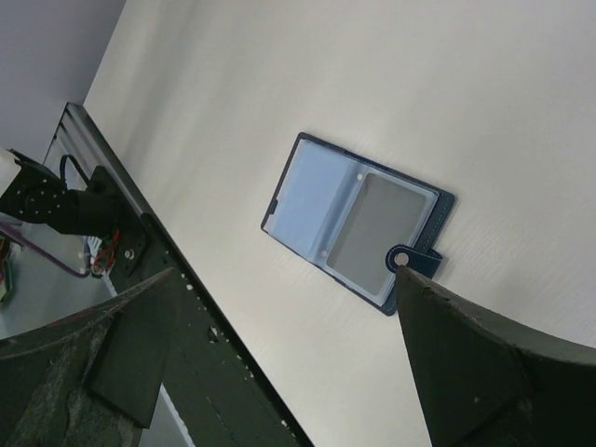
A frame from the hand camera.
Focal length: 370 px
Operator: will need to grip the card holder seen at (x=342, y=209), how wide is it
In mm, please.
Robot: 100 mm
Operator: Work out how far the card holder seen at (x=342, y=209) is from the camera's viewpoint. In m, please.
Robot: 0.310 m
